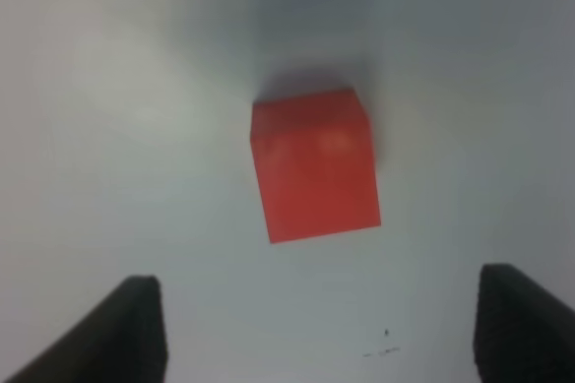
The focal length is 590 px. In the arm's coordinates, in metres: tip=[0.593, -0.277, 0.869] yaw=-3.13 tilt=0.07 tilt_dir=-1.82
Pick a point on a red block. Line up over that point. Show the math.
Red block: at (312, 141)
Where the gripper would land: (298, 167)
Gap right in the image ≈ 0.005 m
Gap up in the image ≈ 0.009 m
Image right, in the arm's axes = (cos(yaw), sin(yaw)) = (cos(-3.13), sin(-3.13)) = (-1.000, -0.012)
Image up, in the arm's axes = (-sin(yaw), cos(yaw)) = (0.012, -1.000)
Move = gap right × image right + gap up × image up = 0.005 × (-1.000, -0.012) + 0.009 × (0.012, -1.000) = (-0.005, -0.009) m
New position = tip + move = (0.593, -0.277) + (-0.005, -0.009) = (0.588, -0.286) m
Distance to move = √((-0.005)² + (-0.009)²) = 0.010 m
Lined up already (within 0.02 m)? 0.010 < 0.02, so yes
